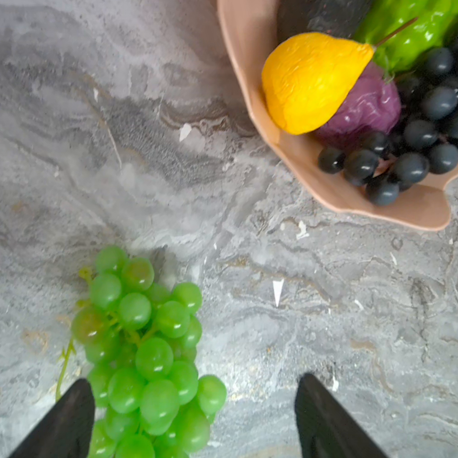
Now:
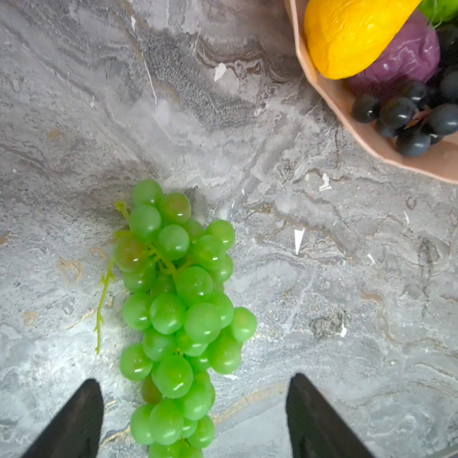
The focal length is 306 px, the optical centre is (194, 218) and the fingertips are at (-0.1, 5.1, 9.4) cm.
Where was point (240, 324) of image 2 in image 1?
[208, 394]
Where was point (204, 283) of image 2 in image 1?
[164, 356]
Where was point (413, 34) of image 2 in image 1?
[370, 88]
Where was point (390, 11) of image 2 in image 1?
[338, 72]
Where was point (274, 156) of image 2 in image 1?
[246, 208]
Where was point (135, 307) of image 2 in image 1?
[97, 382]
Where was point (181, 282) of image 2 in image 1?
[140, 356]
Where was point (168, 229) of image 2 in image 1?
[128, 298]
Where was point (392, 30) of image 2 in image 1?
[343, 88]
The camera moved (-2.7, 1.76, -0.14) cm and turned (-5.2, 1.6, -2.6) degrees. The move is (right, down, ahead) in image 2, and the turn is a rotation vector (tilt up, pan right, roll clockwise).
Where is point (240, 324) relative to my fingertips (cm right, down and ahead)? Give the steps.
Match in image 1: (208, 394)
Lens distortion: small
Corrected for the turn = (208, 394) rotated by (5.2, -1.6, 2.6) degrees = (192, 359)
Shift in x = 192 - 240 = -48 px
Pixels from centre = 192 - 194 = -2 px
Depth = (focal length * move right - pixels from centre * move ahead) / shift = (306 * (-2.7) - (-2) * (-0.14)) / (-48) = (-826.2 - 0.28) / (-48) = -826.48 / (-48) = 17.2 cm
Right of the camera ~ 2.6 cm
Down from the camera ~ 5.5 cm
Offset = (right, down, depth) - fingertips = (2.6, 5.5, 17.2) - (-0.1, 5.1, 9.4) = (2.7, 0.4, 7.8) cm
Is that point where the fingertips would close? no
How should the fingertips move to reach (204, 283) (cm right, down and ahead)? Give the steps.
Match in image 1: (164, 356)
Lens distortion: small
Corrected for the turn = (164, 356) rotated by (5.2, -1.6, 2.6) degrees = (151, 323)
Shift in x = 151 - 204 = -53 px
Pixels from centre = 151 - 194 = -43 px
Depth = (focal length * move right - pixels from centre * move ahead) / shift = (306 * (-2.7) - (-43) * (-0.14)) / (-53) = (-826.2 - 6.02) / (-53) = -832.22 / (-53) = 15.7 cm
Right of the camera ~ 0.5 cm
Down from the camera ~ 3.1 cm
Offset = (right, down, depth) - fingertips = (0.5, 3.1, 15.7) - (-0.1, 5.1, 9.4) = (0.6, -2.0, 6.3) cm
Is that point where the fingertips would close? no
